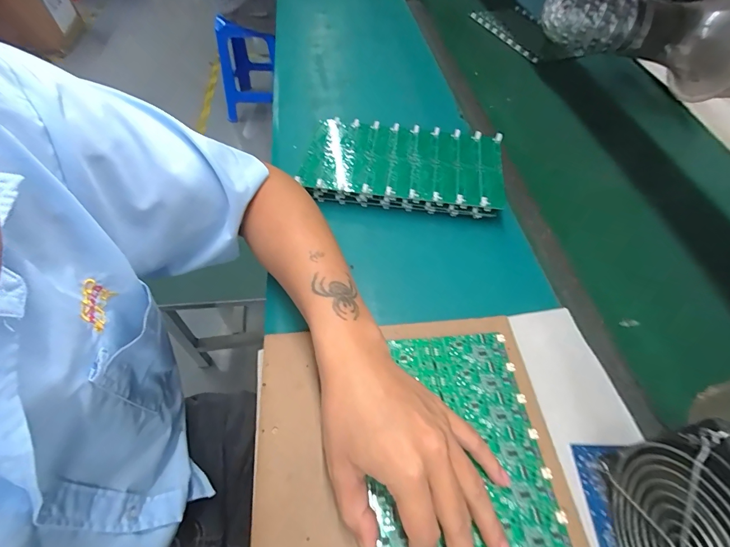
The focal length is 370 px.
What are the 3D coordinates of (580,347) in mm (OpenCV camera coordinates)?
(207, 70, 349)

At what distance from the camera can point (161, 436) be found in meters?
0.366

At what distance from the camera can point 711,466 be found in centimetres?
19.6

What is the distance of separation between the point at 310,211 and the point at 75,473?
0.960ft

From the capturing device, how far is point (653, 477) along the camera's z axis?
0.230 meters

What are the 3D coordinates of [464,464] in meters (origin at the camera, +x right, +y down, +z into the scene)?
(0.067, 0.130, 0.248)

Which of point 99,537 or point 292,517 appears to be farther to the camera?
point 99,537

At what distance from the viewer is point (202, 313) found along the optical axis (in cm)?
126.4

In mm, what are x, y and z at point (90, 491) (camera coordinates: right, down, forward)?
(-230, 183, 307)

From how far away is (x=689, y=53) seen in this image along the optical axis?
1.896ft

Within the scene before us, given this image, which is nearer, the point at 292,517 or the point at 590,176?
the point at 292,517

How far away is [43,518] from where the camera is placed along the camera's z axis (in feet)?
0.861

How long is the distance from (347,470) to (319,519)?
0.061m

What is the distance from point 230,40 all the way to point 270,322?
1833 millimetres

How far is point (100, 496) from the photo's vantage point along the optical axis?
0.313 m

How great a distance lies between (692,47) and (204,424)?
91.1 cm

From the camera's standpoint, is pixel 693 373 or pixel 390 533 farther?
pixel 693 373

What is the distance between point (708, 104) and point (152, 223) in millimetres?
881

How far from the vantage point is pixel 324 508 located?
0.270 meters

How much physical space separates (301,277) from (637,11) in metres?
0.630

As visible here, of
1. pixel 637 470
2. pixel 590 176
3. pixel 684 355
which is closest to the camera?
pixel 637 470

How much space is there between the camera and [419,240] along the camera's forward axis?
1.514 feet

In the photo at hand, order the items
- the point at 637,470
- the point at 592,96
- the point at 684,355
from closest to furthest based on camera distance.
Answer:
the point at 637,470, the point at 684,355, the point at 592,96
